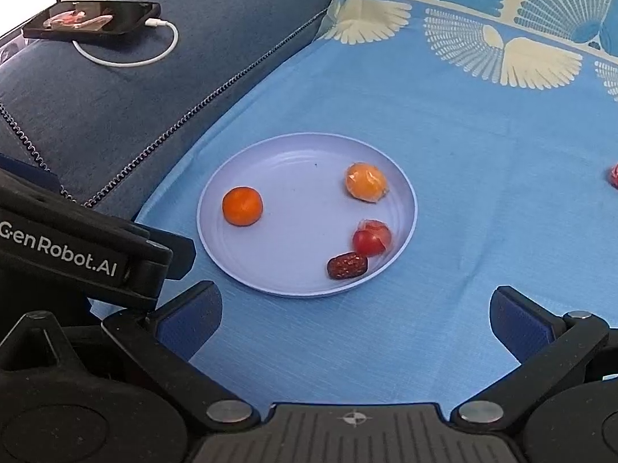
Would a 0.091 metres slot accommodate the lilac plate widthwise? Write 1 for yes and 0 for no.
Answer:
0
How wide is the red fruit seen at (374, 236), for grasping purposes?
Answer:
0.032 metres
